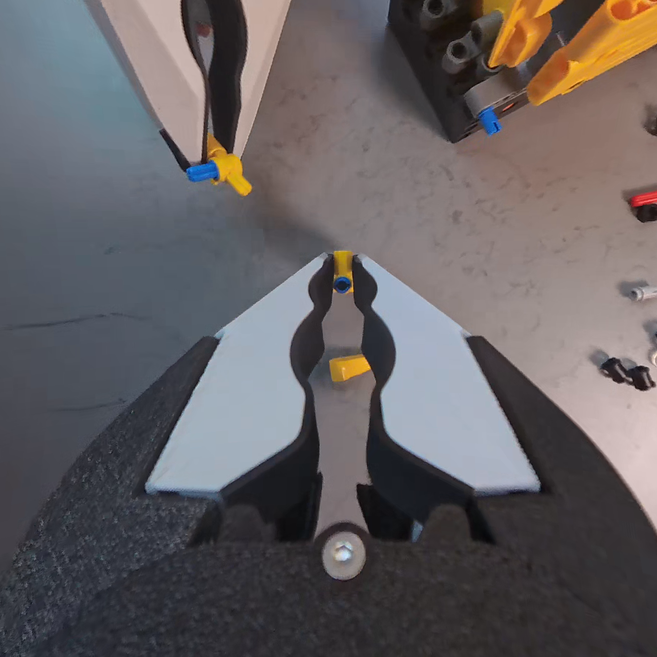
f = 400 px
what depth is the bench at pixel [28, 234] at
A rough figure will do. Tell me briefly. Answer: It's roughly 17 centimetres from the lens.
the yellow connector at pixel [342, 270] further from lens than pixel [360, 499] Answer: no
Relative to the camera, is pixel [655, 351] farther off than pixel [242, 45]? Answer: yes
Please tell me whether pixel [51, 198] or pixel [271, 453] is farther from the camera. Tell me briefly. Answer: Pixel [51, 198], it's more distant.
Please determine whether pixel [619, 0] is closer to the camera than pixel [605, 342]. Answer: yes
